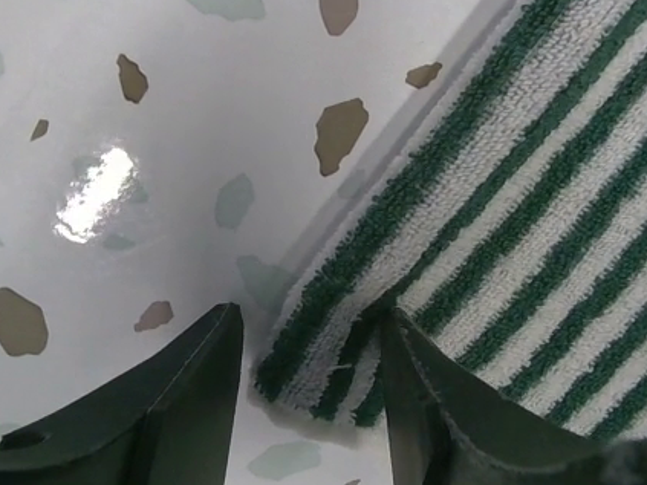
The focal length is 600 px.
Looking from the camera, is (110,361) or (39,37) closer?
(39,37)

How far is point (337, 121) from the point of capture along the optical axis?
137mm

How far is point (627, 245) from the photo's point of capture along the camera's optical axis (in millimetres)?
155

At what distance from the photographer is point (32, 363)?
15.2 centimetres

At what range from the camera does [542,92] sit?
139mm

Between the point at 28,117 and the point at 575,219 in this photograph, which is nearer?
the point at 28,117

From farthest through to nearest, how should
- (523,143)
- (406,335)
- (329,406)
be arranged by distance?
(329,406) > (523,143) > (406,335)

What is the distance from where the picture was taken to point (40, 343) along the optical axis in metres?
0.150

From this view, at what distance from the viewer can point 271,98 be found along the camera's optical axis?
0.134 metres

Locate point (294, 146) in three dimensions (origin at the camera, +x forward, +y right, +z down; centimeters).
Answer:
(13.8, -0.7, -2.2)

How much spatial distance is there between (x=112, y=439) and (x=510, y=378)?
0.125 m

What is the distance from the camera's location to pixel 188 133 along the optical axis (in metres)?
0.135

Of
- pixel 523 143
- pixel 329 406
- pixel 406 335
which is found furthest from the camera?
pixel 329 406

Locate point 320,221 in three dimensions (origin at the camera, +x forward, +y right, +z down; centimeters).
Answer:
(14.5, -0.1, -0.5)

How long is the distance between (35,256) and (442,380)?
10.0 centimetres

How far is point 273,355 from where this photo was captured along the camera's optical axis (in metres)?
0.157

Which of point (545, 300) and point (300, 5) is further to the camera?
point (545, 300)

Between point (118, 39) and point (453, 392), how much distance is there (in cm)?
9.8

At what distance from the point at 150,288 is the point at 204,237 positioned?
0.019m

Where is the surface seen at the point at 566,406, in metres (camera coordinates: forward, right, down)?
(0.173, 0.071, 0.048)

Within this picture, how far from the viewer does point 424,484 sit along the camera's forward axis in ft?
0.251

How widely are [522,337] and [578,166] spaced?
0.049 m

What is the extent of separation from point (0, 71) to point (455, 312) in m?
0.121
